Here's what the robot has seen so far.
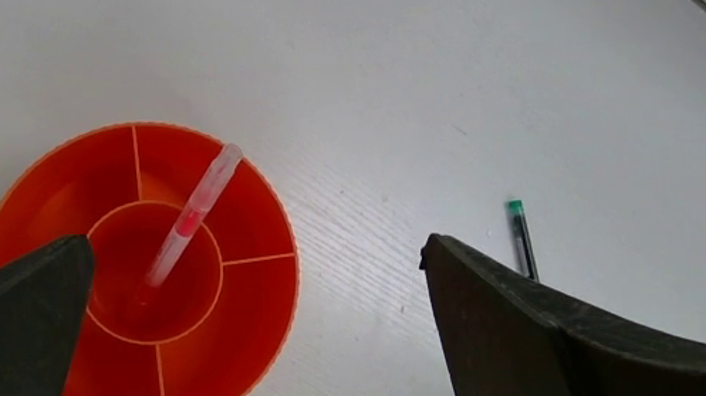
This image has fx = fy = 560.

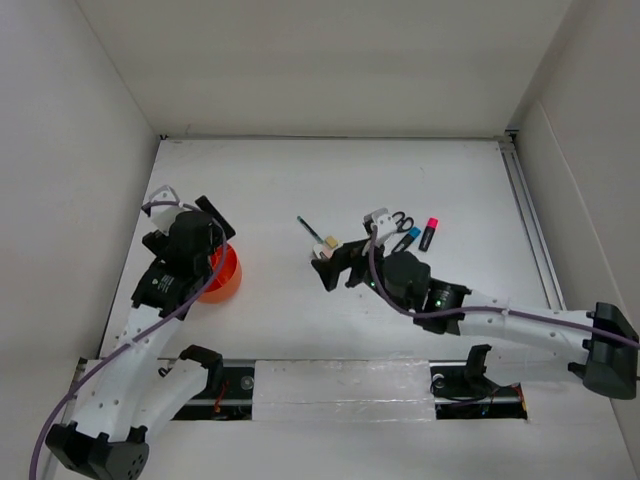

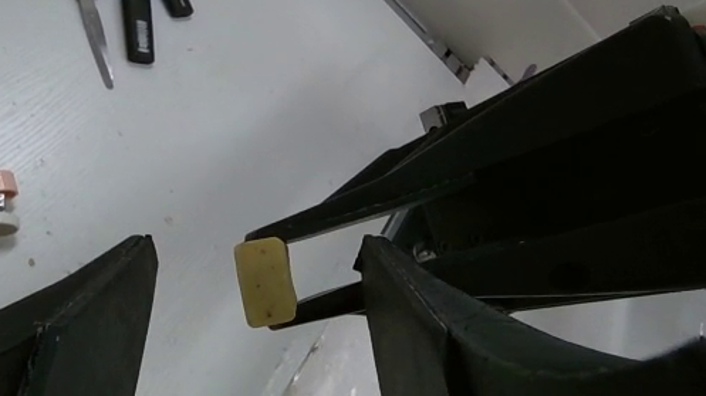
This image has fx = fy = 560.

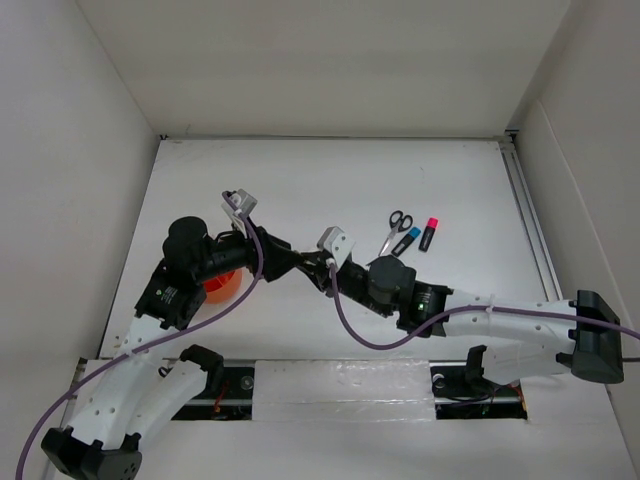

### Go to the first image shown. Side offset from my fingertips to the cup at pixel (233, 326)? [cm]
left: 2.0 centimeters

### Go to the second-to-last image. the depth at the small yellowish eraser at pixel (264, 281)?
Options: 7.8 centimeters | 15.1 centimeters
15.1 centimeters

